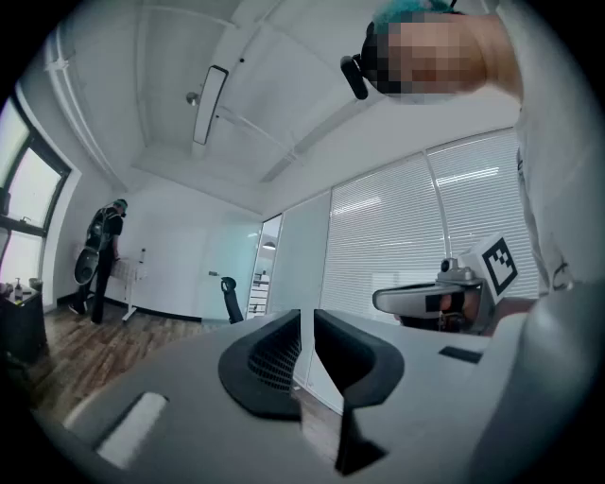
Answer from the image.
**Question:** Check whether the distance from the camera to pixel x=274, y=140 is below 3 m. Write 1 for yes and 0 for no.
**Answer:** 1

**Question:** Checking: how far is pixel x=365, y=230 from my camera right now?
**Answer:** approx. 1.28 m

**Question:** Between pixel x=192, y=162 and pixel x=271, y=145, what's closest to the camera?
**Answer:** pixel x=271, y=145

